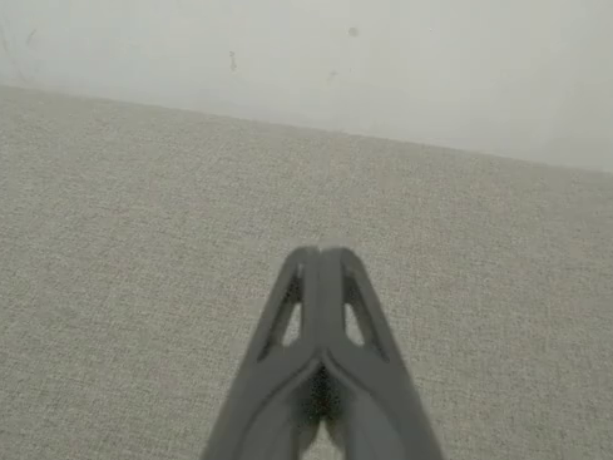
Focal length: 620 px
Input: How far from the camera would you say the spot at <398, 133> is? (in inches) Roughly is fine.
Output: It's roughly 25 inches from the lens.
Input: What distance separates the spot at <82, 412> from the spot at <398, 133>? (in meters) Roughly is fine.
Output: roughly 0.45 meters
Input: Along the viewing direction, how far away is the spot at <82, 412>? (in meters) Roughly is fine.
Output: 0.27 meters, roughly.
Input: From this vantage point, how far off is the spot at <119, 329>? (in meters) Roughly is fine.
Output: Somewhere near 0.30 meters.
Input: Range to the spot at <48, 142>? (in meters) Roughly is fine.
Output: 0.44 meters.
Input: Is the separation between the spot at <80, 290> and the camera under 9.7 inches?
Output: No
